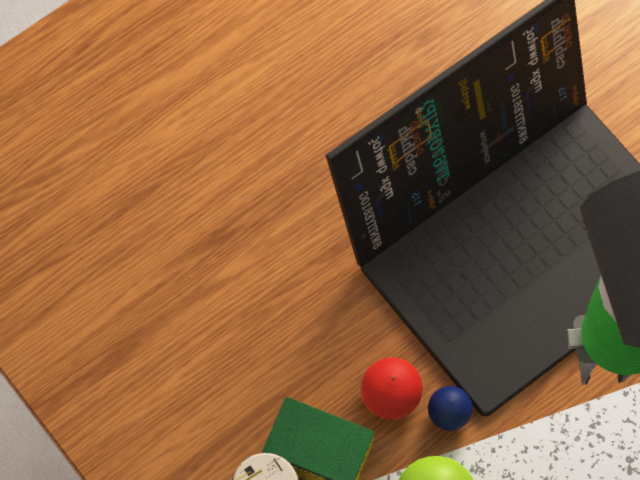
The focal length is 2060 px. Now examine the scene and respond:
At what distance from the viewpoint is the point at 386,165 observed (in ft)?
6.702

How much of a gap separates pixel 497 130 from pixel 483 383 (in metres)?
0.262

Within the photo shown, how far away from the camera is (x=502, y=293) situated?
2.120 m

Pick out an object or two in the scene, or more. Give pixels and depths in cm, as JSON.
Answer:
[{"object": "sponge", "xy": [318, 442], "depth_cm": 203.2}, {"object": "ball", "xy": [450, 408], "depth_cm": 204.2}]

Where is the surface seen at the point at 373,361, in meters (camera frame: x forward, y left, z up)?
(2.105, -0.055, -0.124)

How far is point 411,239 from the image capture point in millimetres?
2140

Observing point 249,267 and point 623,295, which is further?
point 249,267

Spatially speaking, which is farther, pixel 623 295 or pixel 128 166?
pixel 128 166

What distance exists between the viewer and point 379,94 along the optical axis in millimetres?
2214

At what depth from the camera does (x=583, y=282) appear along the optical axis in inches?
83.68

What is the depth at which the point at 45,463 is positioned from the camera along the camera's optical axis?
298.3cm

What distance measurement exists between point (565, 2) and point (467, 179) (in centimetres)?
21.7

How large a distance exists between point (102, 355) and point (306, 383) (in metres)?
0.210

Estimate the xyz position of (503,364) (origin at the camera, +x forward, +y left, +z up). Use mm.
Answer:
(2093, -186, -126)

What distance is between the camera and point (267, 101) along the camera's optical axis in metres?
2.210

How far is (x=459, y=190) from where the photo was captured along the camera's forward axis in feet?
7.058

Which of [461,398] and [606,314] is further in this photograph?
[461,398]

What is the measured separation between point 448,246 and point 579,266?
137 millimetres
